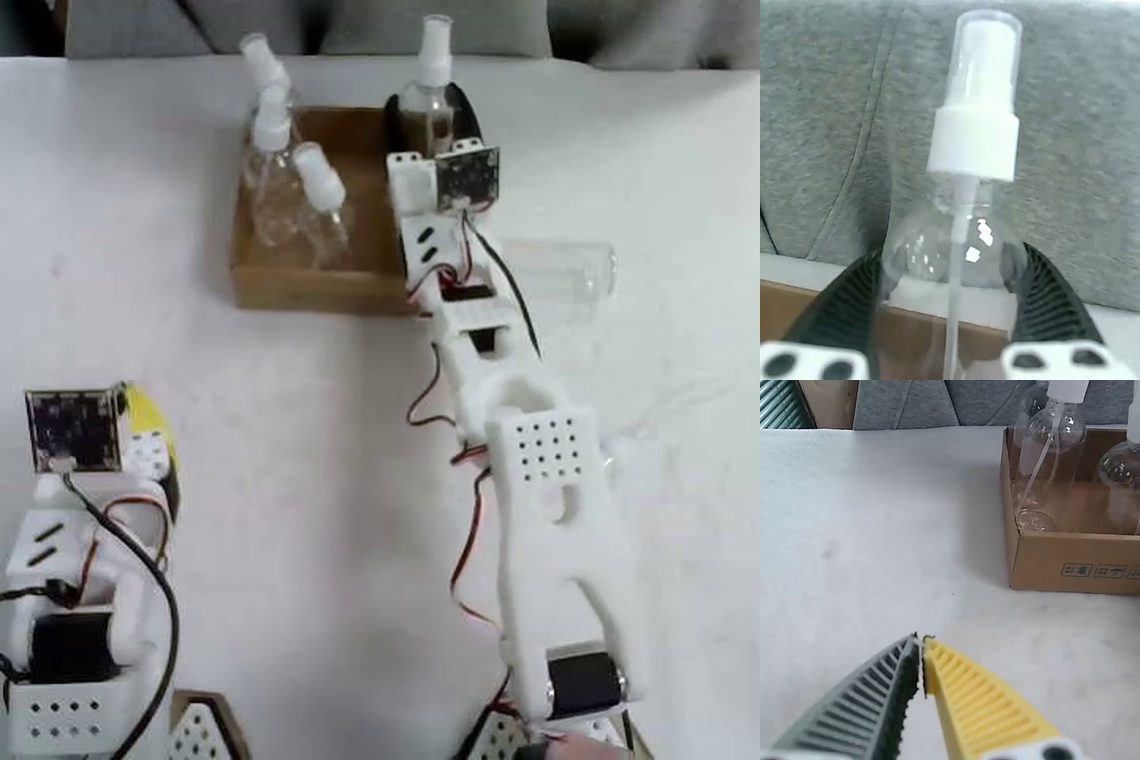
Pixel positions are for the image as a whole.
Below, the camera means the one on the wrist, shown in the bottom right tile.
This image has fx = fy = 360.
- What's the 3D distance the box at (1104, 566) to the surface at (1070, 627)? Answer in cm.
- About 5cm
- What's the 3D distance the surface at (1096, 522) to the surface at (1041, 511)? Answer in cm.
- About 6cm
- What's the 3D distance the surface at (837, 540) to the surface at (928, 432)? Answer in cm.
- About 21cm
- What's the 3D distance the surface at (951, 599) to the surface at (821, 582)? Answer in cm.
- About 10cm
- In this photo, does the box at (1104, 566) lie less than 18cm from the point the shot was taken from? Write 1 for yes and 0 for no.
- 0
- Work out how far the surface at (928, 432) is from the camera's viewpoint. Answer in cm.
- About 44cm
